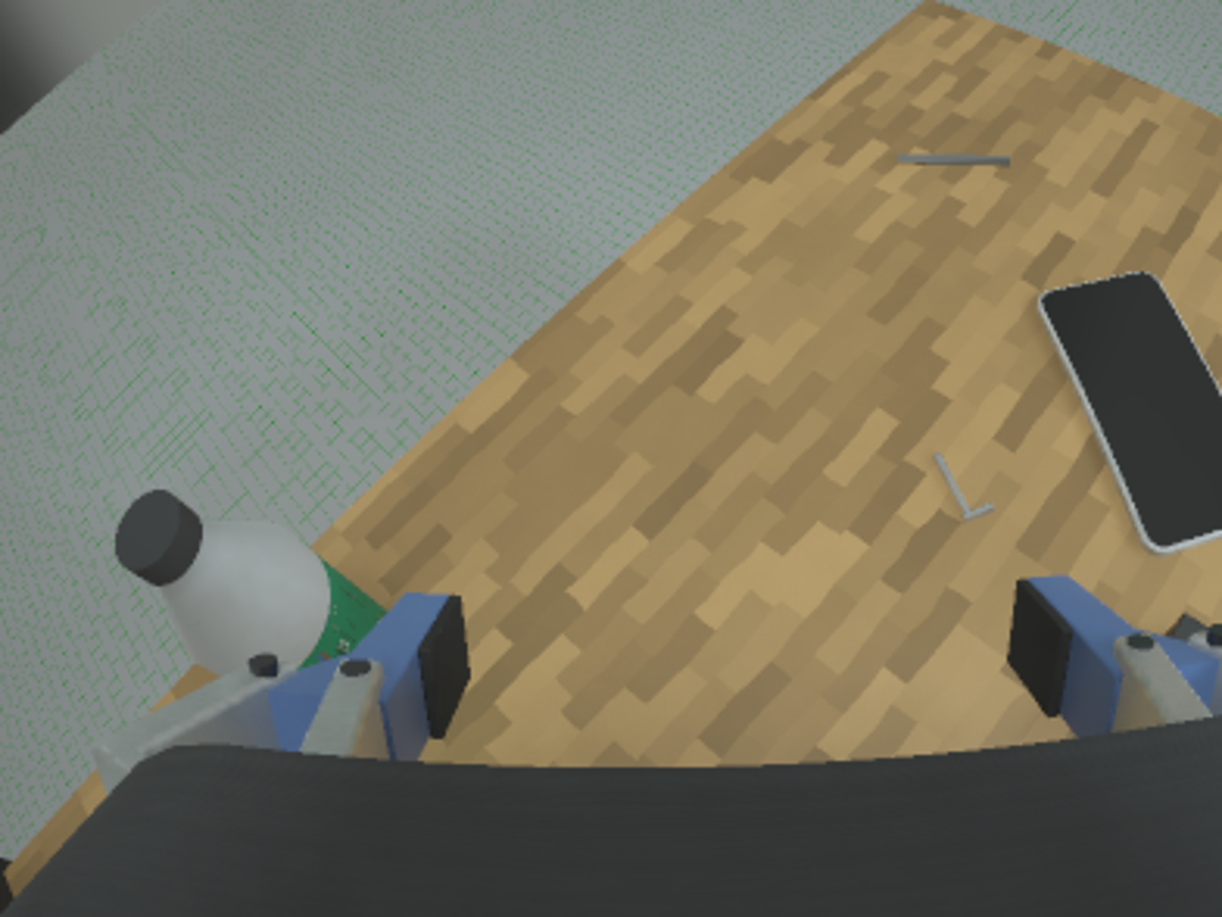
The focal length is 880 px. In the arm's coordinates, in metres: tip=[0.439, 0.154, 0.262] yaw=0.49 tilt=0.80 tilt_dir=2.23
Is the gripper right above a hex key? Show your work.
Hex key: pixel (958, 494)
Where the gripper would land if lowered straight down: (808, 804)
Offset right in the image: about 0.082 m
Offset up in the image: about 0.134 m
Image right, in the arm's axes = (cos(yaw), sin(yaw)) = (cos(0.49), sin(0.49)) = (0.882, 0.471)
Image up, in the arm's axes = (-sin(yaw), cos(yaw)) = (-0.471, 0.882)
Move = offset right * image right + offset up * image up = 0.082 * (0.882, 0.471) + 0.134 * (-0.471, 0.882) = (0.009, 0.157) m
New position = tip + move = (0.439, 0.154) + (0.009, 0.157) = (0.448, 0.311) m
Length of the move = sqrt(0.009^2 + 0.157^2) = 0.157 m
Lined up (within 0.02 m)? 0.157 >= 0.02, so no
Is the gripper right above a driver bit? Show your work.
Driver bit: pixel (949, 160)
Where the gripper would land if lowered straight down: (808, 804)
Offset right in the image: about 0.125 m
Offset up in the image: about 0.363 m
Image right, in the arm's axes = (cos(yaw), sin(yaw)) = (cos(0.49), sin(0.49)) = (0.882, 0.471)
Image up, in the arm's axes = (-sin(yaw), cos(yaw)) = (-0.471, 0.882)
Move = offset right * image right + offset up * image up = 0.125 * (0.882, 0.471) + 0.363 * (-0.471, 0.882) = (-0.061, 0.379) m
New position = tip + move = (0.439, 0.154) + (-0.061, 0.379) = (0.378, 0.533) m
Length of the move = sqrt((-0.061)^2 + 0.379^2) = 0.384 m
Lined up (within 0.02 m)? 0.384 >= 0.02, so no
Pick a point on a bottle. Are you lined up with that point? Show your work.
Bottle: pixel (241, 587)
Where the gripper would land if lowered straight down: (808, 804)
Offset right in the image: about -0.179 m
Offset up in the image: about 0.053 m
Image right, in the arm's axes = (cos(yaw), sin(yaw)) = (cos(0.49), sin(0.49)) = (0.882, 0.471)
Image up, in the arm's axes = (-sin(yaw), cos(yaw)) = (-0.471, 0.882)
Move = offset right * image right + offset up * image up = -0.179 * (0.882, 0.471) + 0.053 * (-0.471, 0.882) = (-0.183, -0.038) m
New position = tip + move = (0.439, 0.154) + (-0.183, -0.038) = (0.256, 0.116) m
Length of the move = sqrt((-0.183)^2 + (-0.038)^2) = 0.187 m
Lined up (within 0.02 m)? 0.187 >= 0.02, so no
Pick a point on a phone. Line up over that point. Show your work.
Phone: pixel (1154, 413)
Where the gripper would land if lowered straight down: (808, 804)
Offset right in the image: about 0.190 m
Offset up in the image: about 0.163 m
Image right, in the arm's axes = (cos(yaw), sin(yaw)) = (cos(0.49), sin(0.49)) = (0.882, 0.471)
Image up, in the arm's axes = (-sin(yaw), cos(yaw)) = (-0.471, 0.882)
Move = offset right * image right + offset up * image up = 0.190 * (0.882, 0.471) + 0.163 * (-0.471, 0.882) = (0.091, 0.233) m
New position = tip + move = (0.439, 0.154) + (0.091, 0.233) = (0.530, 0.387) m
Length of the move = sqrt(0.091^2 + 0.233^2) = 0.250 m
Lined up before moving (within 0.02 m)? 0.250 >= 0.02, so no
